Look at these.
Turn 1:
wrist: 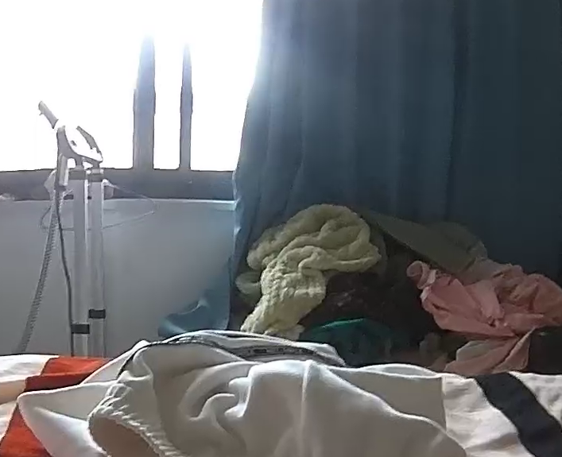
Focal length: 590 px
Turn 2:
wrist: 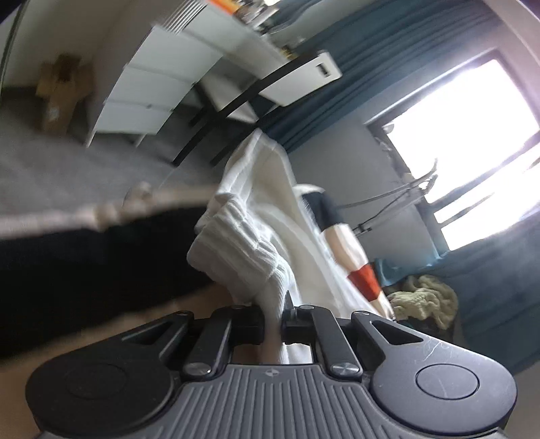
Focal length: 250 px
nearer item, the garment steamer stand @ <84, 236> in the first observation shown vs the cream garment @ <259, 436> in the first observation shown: cream garment
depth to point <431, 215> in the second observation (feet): 5
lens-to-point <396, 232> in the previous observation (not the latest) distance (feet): 6
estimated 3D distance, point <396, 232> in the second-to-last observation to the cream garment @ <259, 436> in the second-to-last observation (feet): 5
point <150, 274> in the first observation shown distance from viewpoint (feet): 6
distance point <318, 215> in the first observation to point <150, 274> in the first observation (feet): 2
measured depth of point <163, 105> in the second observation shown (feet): 3
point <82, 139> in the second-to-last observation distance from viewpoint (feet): 6
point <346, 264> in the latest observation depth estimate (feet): 2
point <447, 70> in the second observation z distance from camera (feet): 4
